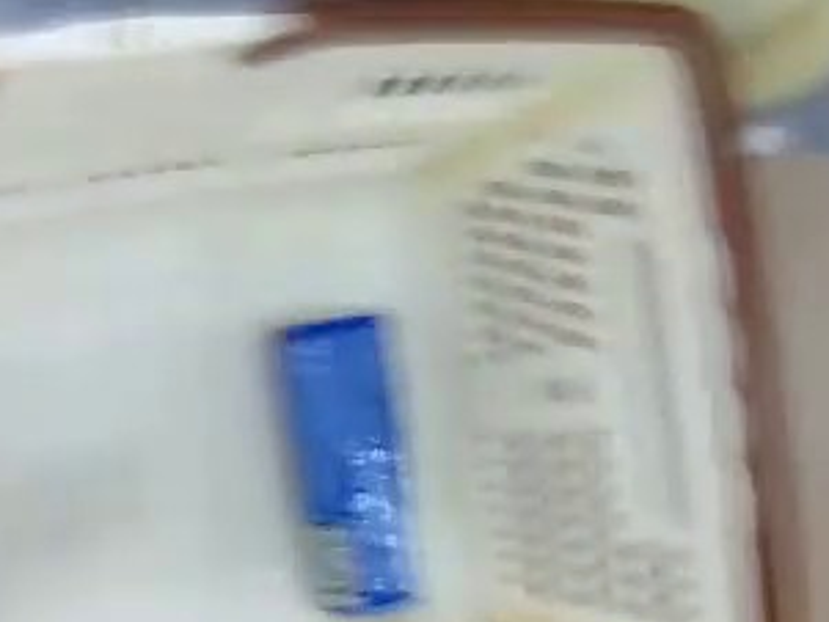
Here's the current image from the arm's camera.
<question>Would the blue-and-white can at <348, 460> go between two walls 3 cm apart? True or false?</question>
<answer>false</answer>
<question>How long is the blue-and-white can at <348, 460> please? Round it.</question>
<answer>Tip to tip, the blue-and-white can at <348, 460> measures about 14 cm.</answer>
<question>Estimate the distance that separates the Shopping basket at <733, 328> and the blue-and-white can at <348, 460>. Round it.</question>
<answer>The estimated distance from the blue-and-white can at <348, 460> to the Shopping basket at <733, 328> is 19 cm.</answer>
